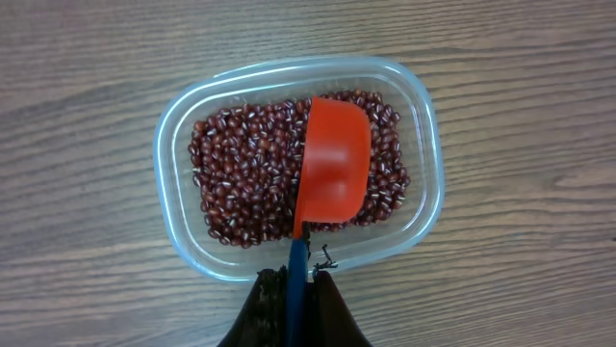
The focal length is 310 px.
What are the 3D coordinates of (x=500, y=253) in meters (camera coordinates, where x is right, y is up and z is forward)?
(0.167, -0.070, 0.265)

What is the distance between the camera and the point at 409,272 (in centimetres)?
25.8

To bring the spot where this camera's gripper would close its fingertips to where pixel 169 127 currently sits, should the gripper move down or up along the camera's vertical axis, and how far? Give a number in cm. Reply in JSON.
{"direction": "up", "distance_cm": 5.8}

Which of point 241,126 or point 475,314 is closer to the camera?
point 241,126

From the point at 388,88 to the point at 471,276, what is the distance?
0.181m

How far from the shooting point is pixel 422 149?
0.185 metres

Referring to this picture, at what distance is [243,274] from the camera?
0.173 m

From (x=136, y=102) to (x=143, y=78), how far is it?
0.062 ft

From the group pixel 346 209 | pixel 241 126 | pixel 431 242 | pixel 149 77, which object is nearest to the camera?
pixel 346 209

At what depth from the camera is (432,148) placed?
17.9 cm

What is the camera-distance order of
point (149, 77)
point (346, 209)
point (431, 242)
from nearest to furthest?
1. point (346, 209)
2. point (149, 77)
3. point (431, 242)

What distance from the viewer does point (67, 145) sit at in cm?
22.9

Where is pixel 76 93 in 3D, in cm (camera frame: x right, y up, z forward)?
(-16.8, 5.7, 22.8)

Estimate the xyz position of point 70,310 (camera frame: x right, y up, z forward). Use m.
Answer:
(-0.177, -0.105, 0.234)

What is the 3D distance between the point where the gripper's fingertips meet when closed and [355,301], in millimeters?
179

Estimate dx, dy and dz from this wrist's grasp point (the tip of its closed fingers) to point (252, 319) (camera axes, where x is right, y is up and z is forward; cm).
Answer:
(-1.0, 0.5, -3.2)

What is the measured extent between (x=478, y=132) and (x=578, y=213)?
0.117 meters

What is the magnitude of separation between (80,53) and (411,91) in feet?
0.767

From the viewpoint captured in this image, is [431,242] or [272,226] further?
[431,242]

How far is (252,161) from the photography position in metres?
0.208

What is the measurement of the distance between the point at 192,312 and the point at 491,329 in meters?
0.251

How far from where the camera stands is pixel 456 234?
26.0 centimetres

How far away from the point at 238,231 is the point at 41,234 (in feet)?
0.507

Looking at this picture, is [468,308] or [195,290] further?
[468,308]

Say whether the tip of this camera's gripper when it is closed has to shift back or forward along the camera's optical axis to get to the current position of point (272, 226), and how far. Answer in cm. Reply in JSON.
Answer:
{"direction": "forward", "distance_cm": 11.6}

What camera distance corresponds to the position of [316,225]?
214 millimetres

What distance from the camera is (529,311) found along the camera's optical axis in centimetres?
26.9
